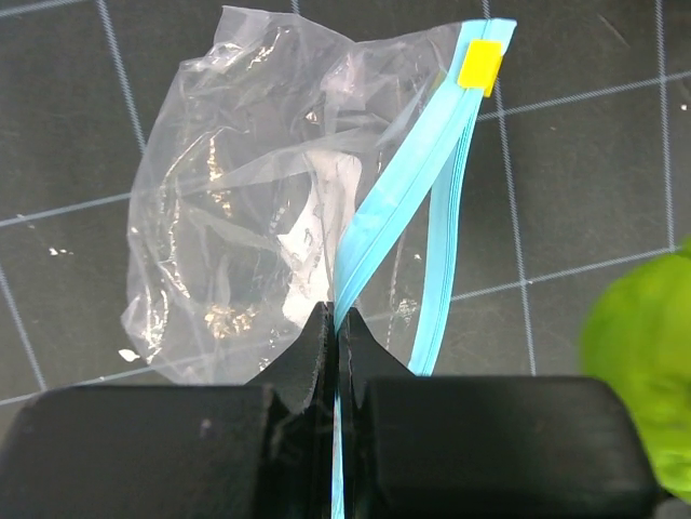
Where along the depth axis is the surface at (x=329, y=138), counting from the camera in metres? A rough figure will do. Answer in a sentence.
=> The surface at (x=329, y=138) lies at roughly 0.25 m from the camera.
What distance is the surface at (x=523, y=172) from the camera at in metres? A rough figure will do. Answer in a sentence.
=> From where the picture was taken, the surface at (x=523, y=172) is about 0.26 m away.
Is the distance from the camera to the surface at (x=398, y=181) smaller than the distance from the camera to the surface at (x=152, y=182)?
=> Yes
